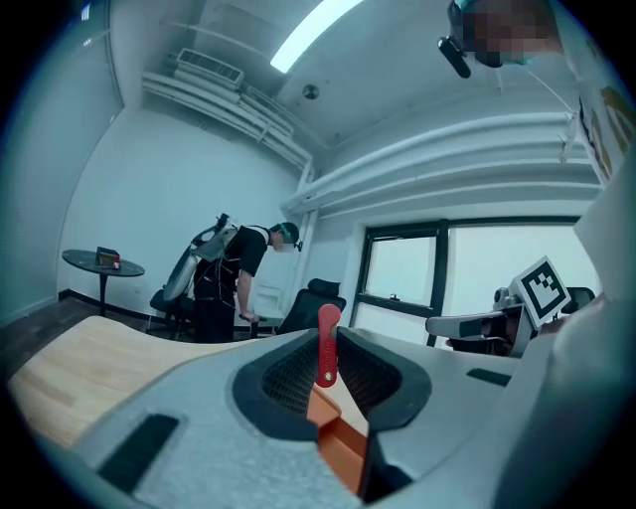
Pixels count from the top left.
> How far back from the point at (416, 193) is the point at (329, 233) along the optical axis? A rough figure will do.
approximately 0.8 meters
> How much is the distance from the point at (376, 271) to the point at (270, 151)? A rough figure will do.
approximately 2.4 meters
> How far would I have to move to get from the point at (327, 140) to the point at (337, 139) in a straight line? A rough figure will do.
approximately 0.2 meters
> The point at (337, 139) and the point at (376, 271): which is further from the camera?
the point at (337, 139)
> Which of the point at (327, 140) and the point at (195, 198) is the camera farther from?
the point at (327, 140)
